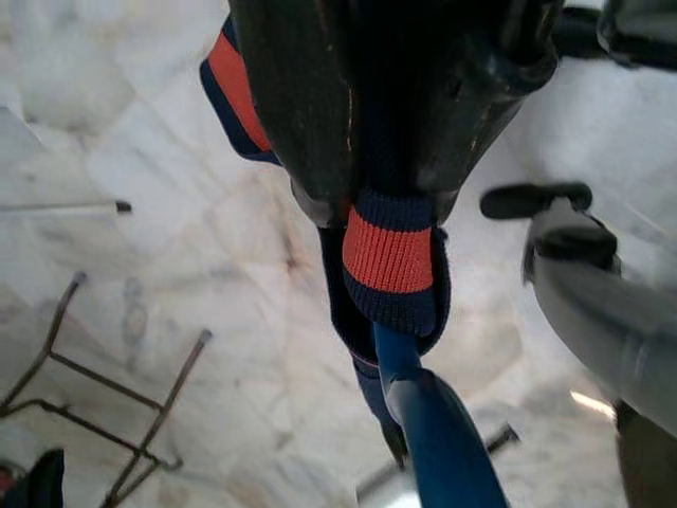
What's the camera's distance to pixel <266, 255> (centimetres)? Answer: 102.9 centimetres
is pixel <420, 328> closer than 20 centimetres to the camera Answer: Yep
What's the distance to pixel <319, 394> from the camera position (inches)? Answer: 46.8 inches
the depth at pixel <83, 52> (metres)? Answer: 0.926 metres
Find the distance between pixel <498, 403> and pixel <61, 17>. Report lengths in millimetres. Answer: 1349 millimetres
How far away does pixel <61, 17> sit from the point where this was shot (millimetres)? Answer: 907 millimetres
